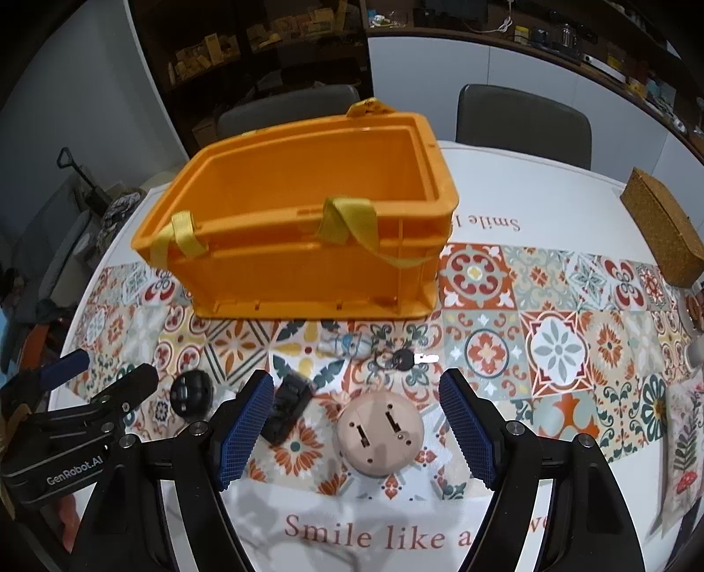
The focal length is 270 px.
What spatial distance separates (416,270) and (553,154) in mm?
562

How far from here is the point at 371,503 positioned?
19.1 cm

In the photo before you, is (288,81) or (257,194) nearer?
(257,194)

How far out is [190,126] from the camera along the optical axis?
86.7 cm

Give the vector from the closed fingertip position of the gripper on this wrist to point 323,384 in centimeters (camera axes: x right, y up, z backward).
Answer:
(-3.3, -4.2, -12.5)

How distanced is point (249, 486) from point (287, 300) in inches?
7.90

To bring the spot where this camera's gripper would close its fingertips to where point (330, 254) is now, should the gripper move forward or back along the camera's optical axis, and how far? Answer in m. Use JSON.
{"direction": "forward", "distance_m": 0.072}

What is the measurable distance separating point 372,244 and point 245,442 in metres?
0.13

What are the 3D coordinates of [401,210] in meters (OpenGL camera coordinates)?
(0.028, 0.057, -0.159)

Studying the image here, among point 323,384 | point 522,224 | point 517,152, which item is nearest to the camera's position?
point 323,384

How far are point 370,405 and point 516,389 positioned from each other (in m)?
0.15

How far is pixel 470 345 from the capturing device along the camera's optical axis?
10.09 inches

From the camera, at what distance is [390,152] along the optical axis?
287 mm

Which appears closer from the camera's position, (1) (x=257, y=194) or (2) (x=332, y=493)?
(2) (x=332, y=493)

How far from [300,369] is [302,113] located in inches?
22.33

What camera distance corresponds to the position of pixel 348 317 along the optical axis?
0.27m

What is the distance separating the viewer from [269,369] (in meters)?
0.27

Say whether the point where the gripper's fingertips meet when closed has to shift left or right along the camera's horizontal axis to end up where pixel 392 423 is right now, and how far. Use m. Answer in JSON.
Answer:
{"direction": "right", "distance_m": 0.027}

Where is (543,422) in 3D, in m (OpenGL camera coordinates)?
(0.185, -0.117, -0.202)

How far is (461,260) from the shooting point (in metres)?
0.31

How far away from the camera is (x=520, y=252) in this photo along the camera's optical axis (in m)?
0.31

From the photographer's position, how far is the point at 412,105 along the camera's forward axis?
715mm

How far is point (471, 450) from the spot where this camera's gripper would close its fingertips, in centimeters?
6.6

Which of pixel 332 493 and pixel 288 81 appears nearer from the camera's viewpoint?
pixel 332 493

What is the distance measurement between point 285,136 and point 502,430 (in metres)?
0.34

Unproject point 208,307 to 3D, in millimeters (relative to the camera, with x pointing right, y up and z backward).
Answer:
(-179, -5, -296)

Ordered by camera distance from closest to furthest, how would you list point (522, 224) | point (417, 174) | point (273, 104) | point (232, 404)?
point (232, 404), point (417, 174), point (522, 224), point (273, 104)
